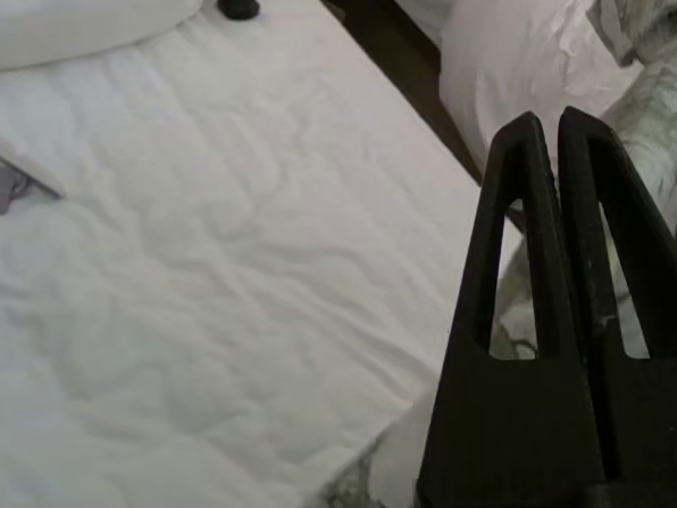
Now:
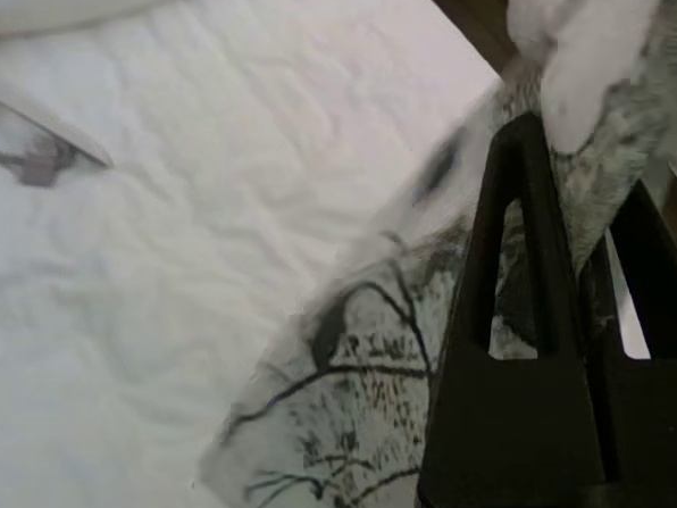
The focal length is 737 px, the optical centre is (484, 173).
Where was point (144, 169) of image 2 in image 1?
[98, 202]
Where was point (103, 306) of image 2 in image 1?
[56, 327]
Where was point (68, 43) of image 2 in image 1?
[25, 81]
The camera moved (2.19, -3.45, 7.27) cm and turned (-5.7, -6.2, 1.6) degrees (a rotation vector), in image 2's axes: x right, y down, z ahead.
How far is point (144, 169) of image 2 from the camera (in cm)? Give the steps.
Same point in image 1: (98, 202)
Lens distortion: small
With the camera's turn undone = (98, 202) rotated by (5.7, 6.2, -1.6) degrees = (194, 138)
Parallax in x = 194 - 144 = 50 px
Pixels from centre = 194 - 484 = -290 px
Depth = (focal length * move right - pixels from centre * move ahead) / parallax = (737 * 2.19 - (-290) * 7.27) / 50 = (1614.03 - (-2108.3)) / 50 = 3722.33 / 50 = 74.4 cm
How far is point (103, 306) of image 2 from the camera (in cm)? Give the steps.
Same point in image 1: (56, 327)
Lens distortion: small
With the camera's turn undone = (56, 327) rotated by (5.7, 6.2, -1.6) degrees = (165, 256)
Parallax in x = 165 - 103 = 62 px
Pixels from centre = 165 - 484 = -319 px
Depth = (focal length * move right - pixels from centre * move ahead) / parallax = (737 * 2.19 - (-319) * 7.27) / 62 = (1614.03 - (-2319.13)) / 62 = 3933.16 / 62 = 63.4 cm
